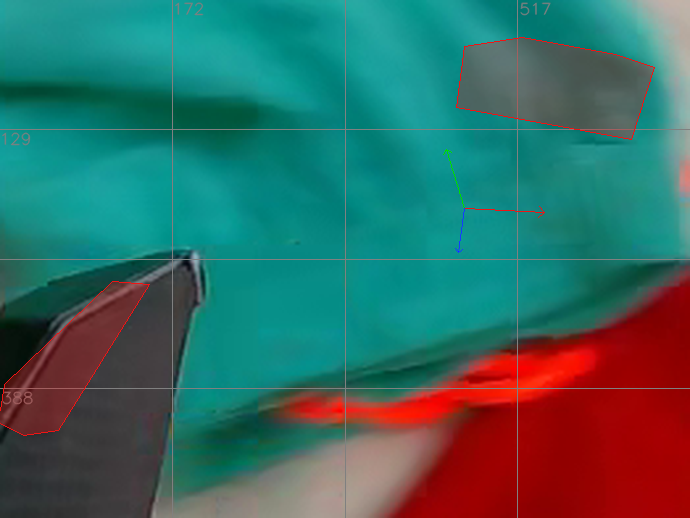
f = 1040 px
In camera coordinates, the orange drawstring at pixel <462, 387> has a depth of 21.8 centimeters.
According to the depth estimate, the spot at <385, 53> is 23.0 centimeters from the camera.
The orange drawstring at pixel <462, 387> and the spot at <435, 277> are 3.0 centimeters apart.
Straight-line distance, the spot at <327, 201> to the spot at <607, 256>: 5.7 centimeters.
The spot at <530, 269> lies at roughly 20.5 centimeters from the camera.
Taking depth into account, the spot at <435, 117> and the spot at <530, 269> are 4.3 centimeters apart.
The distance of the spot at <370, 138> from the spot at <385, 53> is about 2.6 centimeters.
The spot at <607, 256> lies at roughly 20.5 centimeters from the camera.
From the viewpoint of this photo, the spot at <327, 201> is 20.9 centimeters away.
